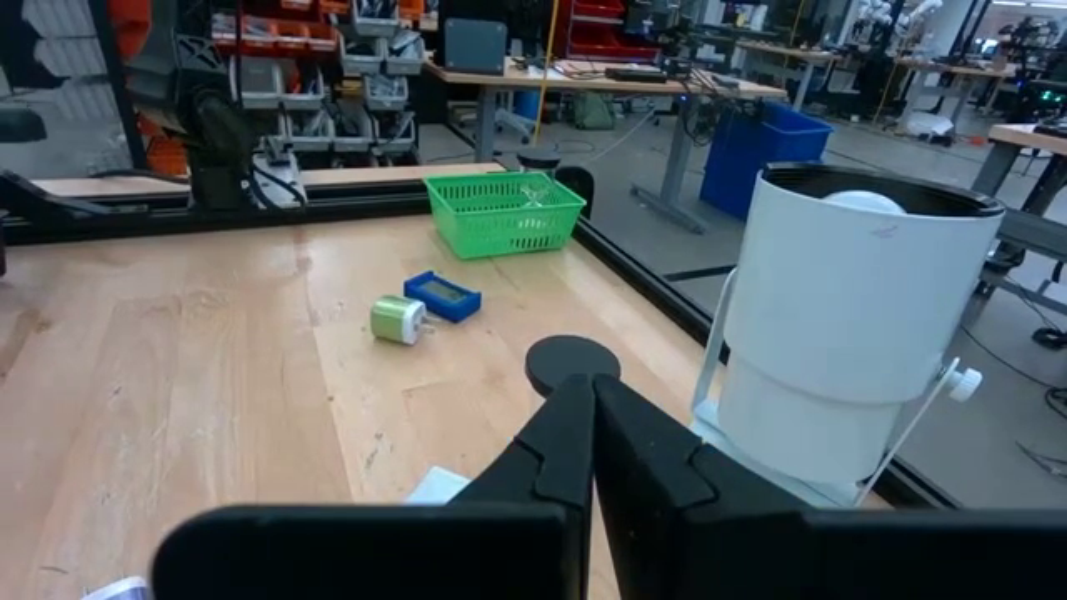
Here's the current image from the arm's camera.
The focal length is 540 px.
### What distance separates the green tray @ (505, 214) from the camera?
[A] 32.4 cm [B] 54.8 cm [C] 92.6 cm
B

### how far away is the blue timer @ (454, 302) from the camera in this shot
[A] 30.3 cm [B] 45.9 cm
B

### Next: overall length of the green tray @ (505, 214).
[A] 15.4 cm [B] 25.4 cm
A

